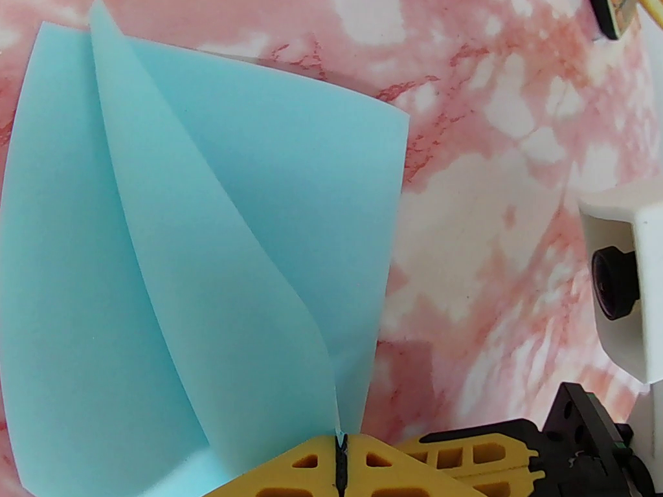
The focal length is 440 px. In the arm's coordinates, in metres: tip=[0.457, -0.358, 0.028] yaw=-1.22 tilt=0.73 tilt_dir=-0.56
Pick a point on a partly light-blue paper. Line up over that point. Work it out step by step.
Partly light-blue paper: pixel (197, 211)
Spot straight below the gripper: (278, 414)
Gap right in the image ~ -0.020 m
Gap up in the image ~ 0.051 m
Image right, in the arm's axes = (cos(yaw), sin(yaw)) = (cos(-1.22), sin(-1.22)) = (0.344, -0.939)
Image up, in the arm's axes = (-sin(yaw), cos(yaw)) = (0.939, 0.344)
Move = gap right * image right + gap up * image up = -0.020 * (0.344, -0.939) + 0.051 * (0.939, 0.344) = (0.041, 0.036) m
Target = tip + move = (0.457, -0.358) + (0.041, 0.036) = (0.498, -0.322) m
Length of the move = sqrt(0.041**2 + 0.036**2) = 0.055 m
Already lined up (within 0.02 m)? 0.055 >= 0.02, so no
